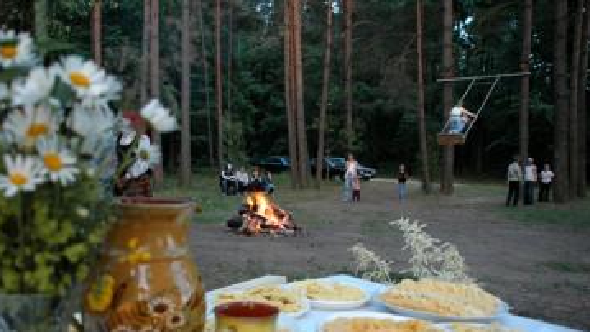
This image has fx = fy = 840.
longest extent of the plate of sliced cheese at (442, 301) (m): 0.24
